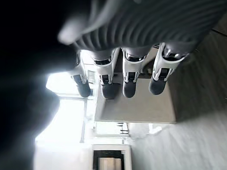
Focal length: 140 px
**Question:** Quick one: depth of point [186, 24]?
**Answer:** ~7.0 cm

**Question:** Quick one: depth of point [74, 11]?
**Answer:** ~5.2 cm

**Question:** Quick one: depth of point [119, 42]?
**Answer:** ~7.4 cm

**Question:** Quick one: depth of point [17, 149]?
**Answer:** ~5.7 cm

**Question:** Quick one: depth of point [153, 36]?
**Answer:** ~7.4 cm

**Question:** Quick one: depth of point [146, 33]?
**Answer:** ~7.0 cm

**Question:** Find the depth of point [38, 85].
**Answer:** ~6.3 cm

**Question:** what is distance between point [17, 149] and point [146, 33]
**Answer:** ~8.2 cm

